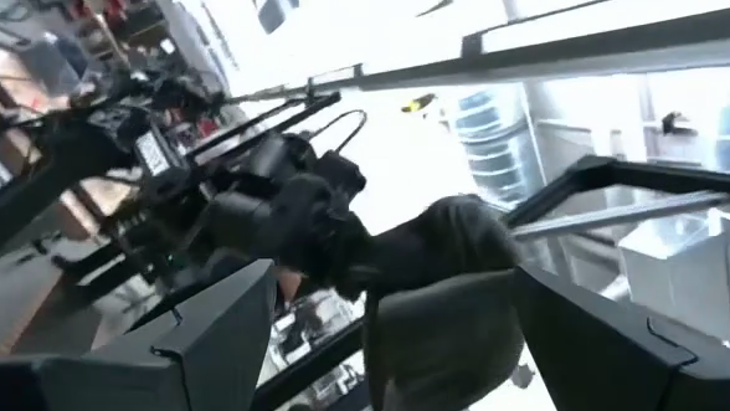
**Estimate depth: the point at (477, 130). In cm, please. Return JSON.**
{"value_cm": 258.9}

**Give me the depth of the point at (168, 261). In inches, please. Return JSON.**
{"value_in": 67.6}

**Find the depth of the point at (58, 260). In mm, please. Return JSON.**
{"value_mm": 2727}

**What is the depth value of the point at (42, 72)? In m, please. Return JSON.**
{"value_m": 1.587}

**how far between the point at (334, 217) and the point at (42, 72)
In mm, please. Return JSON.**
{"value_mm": 1850}

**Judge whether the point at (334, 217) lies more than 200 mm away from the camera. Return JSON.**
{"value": true}

